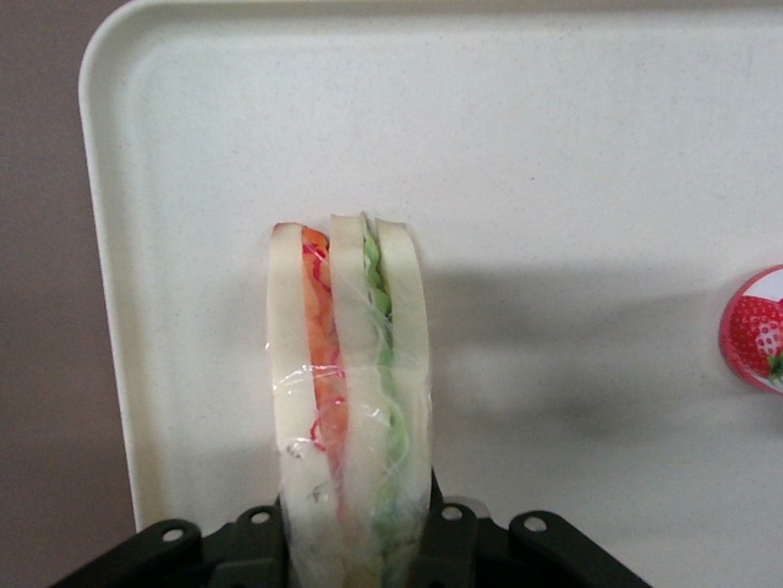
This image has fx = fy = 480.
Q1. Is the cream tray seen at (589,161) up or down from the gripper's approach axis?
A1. up

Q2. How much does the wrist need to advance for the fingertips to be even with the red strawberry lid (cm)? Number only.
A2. 1.3

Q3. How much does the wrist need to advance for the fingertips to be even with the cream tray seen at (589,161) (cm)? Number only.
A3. 2.3

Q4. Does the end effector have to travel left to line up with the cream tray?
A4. no

